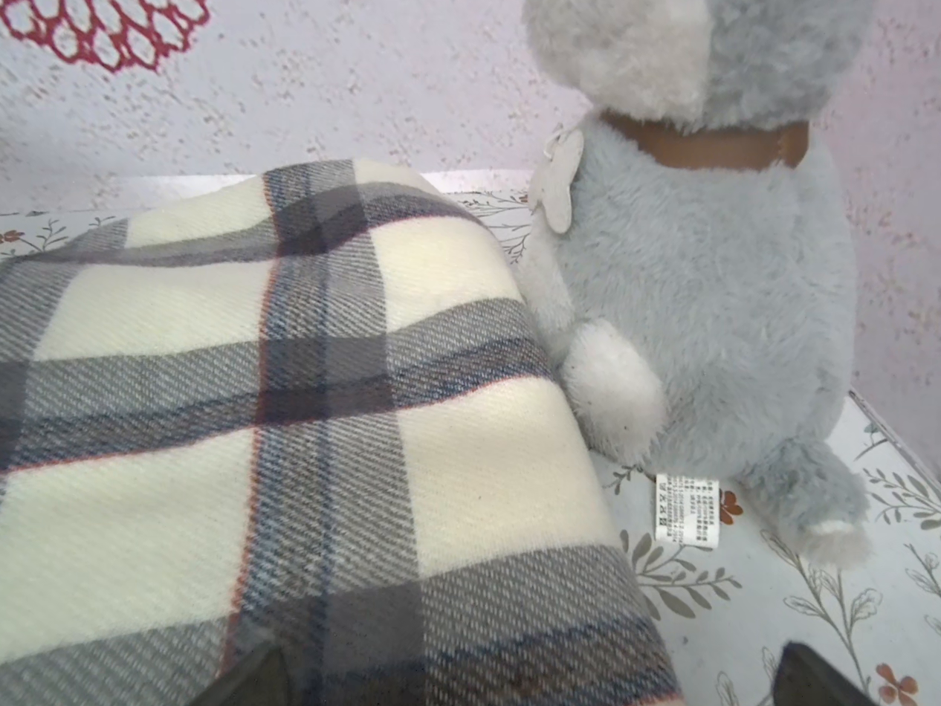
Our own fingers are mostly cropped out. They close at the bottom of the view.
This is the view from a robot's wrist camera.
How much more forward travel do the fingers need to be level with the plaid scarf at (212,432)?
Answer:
Counting only the direction the gripper points, the plaid scarf at (212,432) is ahead of the jaw tips by 10.3 cm.
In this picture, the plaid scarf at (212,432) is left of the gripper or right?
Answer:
To line up with the plaid scarf at (212,432), the gripper must shift left.
